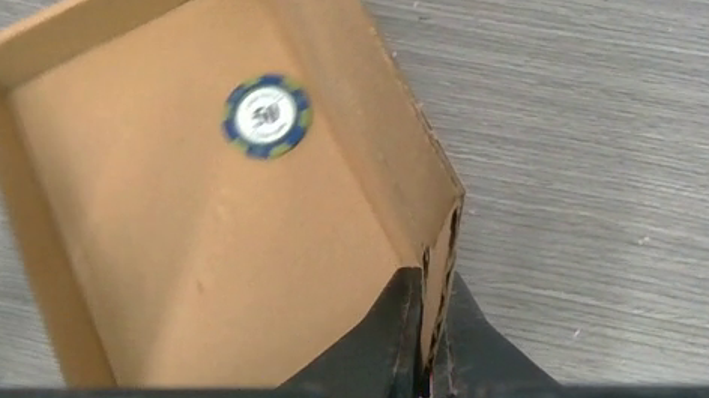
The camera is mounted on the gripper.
- Scanning the photo from its left edge to its right, does the centre come before or after the box at (x=217, y=244)?
- after
- Moving the box at (x=217, y=244) away from the photo's centre by pulling: which side is the puller on, right or left?
- left
